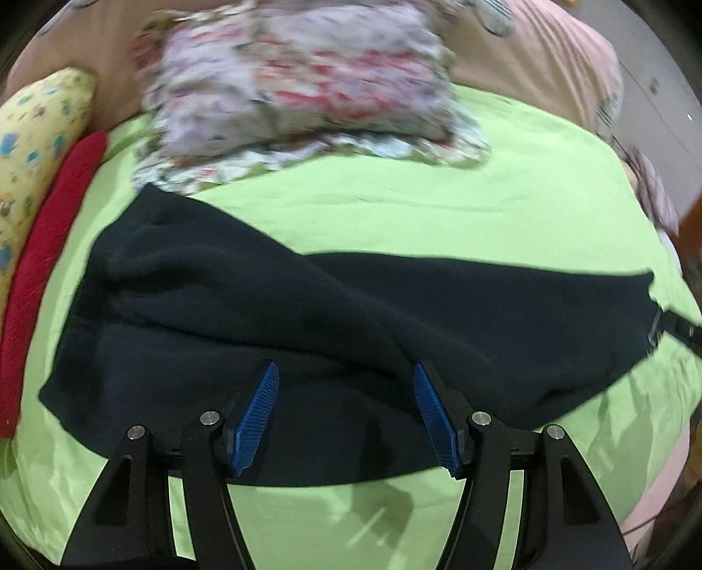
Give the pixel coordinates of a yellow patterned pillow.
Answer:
(35, 145)

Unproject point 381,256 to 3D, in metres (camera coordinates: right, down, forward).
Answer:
(0.027, -0.028, 0.196)

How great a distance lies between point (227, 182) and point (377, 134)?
0.565ft

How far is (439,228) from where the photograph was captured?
0.789ft

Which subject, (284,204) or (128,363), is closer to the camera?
(128,363)

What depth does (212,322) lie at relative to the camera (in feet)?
0.52

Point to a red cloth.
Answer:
(48, 246)

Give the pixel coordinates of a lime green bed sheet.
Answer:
(395,206)

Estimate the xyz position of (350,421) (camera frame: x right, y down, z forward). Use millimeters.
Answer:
(3, 78, 154)

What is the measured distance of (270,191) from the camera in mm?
239

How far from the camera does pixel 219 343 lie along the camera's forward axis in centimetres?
16.5

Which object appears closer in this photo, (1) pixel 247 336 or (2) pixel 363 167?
(1) pixel 247 336

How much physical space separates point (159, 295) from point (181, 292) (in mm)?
24

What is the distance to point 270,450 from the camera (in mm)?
145

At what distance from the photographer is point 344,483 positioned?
0.14 metres

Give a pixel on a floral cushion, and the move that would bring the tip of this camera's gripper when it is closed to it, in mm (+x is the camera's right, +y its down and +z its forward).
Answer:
(299,83), offset (-45, -242, 73)

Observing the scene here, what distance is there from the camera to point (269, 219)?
8.85 inches

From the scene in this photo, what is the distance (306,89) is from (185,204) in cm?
16.1

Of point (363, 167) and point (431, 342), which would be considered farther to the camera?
point (363, 167)

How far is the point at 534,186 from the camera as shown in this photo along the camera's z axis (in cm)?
27.9

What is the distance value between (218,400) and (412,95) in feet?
1.12
